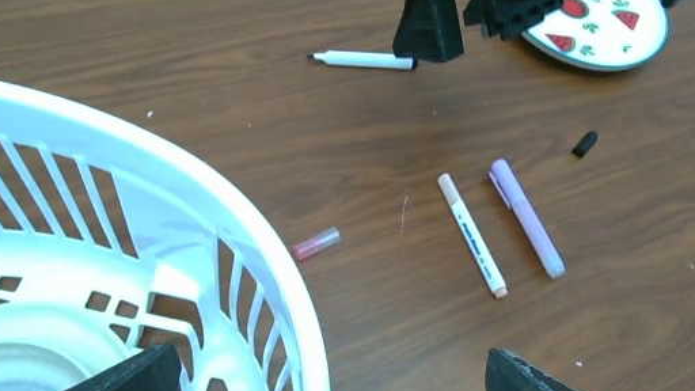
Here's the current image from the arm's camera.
Keeping the lilac pen at 526,217 visible while masking the pink cap at 318,242, from which side of the image should a card slide in: left or right? left
Would the lilac pen at 526,217 be cut away before the middle if you cropped the photo bit by bit from its right side? yes
